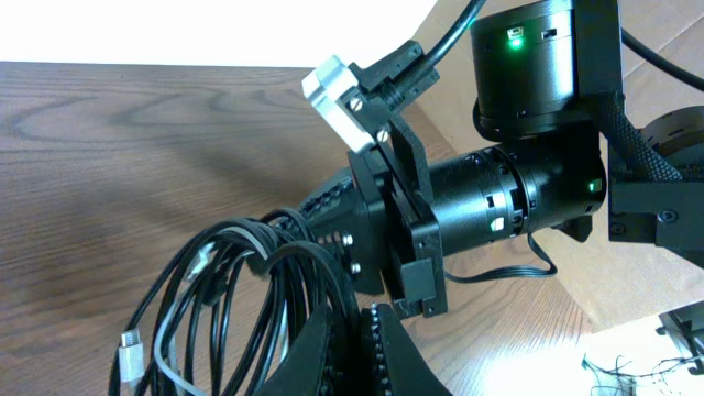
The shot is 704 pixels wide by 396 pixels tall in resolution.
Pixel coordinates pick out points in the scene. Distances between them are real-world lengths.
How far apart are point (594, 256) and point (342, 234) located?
0.786 meters

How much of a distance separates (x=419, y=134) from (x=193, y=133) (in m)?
0.523

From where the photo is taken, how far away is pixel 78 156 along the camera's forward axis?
403 mm

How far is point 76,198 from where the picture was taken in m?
0.378

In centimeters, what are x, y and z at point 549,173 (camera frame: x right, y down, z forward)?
(10.5, -1.4, 19.2)

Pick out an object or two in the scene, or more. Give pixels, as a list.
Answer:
- white plug [128, 354]
- cables [221, 290]

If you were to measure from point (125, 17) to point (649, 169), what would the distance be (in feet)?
1.879

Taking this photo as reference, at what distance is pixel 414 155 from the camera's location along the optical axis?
169 mm

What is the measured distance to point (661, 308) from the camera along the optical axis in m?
0.715

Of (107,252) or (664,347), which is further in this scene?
(664,347)

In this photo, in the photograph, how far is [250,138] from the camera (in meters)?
0.563

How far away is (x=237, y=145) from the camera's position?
539 mm

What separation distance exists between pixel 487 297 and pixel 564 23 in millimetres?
572

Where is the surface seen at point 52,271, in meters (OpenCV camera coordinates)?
(-0.284, 0.068, 0.332)

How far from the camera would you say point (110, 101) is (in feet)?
1.525

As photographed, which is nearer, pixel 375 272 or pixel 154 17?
pixel 375 272

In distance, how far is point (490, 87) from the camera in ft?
0.631

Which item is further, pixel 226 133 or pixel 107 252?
pixel 226 133
